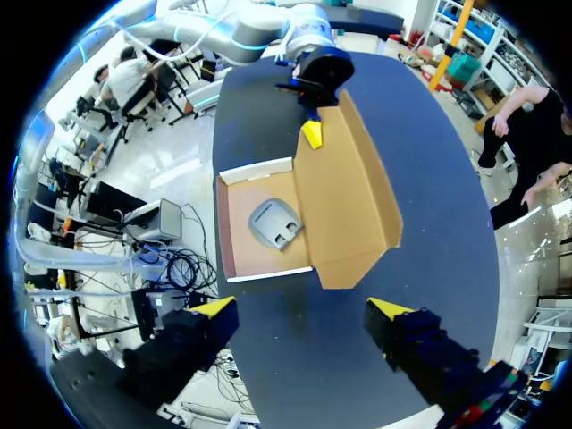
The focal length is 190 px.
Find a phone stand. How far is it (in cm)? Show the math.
Pixel: (275, 224)
Opposite edges: (258, 239), (290, 207)
Apparent span = sqrt((290 - 258)^2 + (239 - 207)^2) = 45 px
Real span: about 8.1 cm
Distance from the camera = focal length * real span / apparent span = 190 * 8.1 / 45 = 34.2 cm
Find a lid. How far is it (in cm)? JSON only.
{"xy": [349, 188], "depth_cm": 20.5}
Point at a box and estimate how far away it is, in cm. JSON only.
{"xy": [233, 224], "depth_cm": 34.6}
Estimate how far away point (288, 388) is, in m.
0.277
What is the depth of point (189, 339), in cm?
6.1
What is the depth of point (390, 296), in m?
0.302
